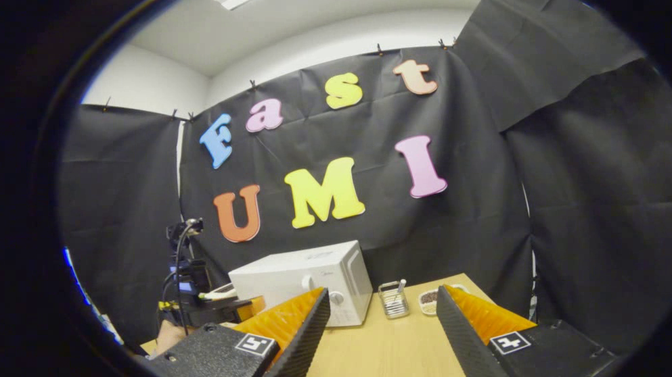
**Find which of the spot at pixel [466, 305] and the spot at pixel [513, 307] lies farther from the camera.**
the spot at pixel [513, 307]

**depth of the spot at pixel [311, 44]**
1.333 m

**Report the point-to-point distance between the spot at pixel [451, 324] and the spot at pixel [311, 44].**
1.864 m

**Give me the direct distance from the spot at pixel [513, 307] to the spot at pixel [344, 215].**
1.026 m

